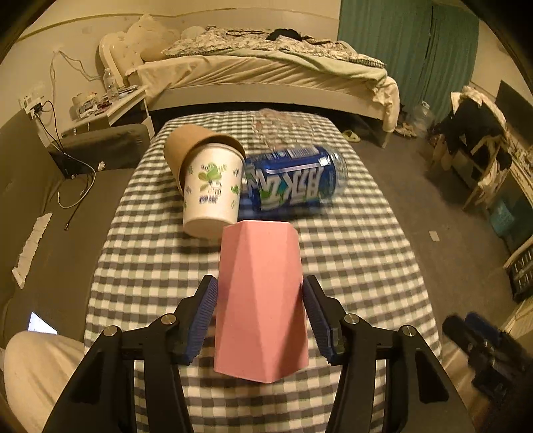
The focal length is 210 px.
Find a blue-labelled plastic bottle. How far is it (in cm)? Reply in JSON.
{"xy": [296, 180], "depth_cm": 20.2}
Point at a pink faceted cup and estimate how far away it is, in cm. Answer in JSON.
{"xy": [262, 300], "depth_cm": 9.3}
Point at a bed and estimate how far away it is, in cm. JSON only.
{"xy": [266, 73], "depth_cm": 101.5}
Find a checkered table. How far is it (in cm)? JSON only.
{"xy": [366, 266], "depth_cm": 20.4}
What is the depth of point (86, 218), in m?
0.481
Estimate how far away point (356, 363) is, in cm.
5.1
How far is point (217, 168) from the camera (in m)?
0.191
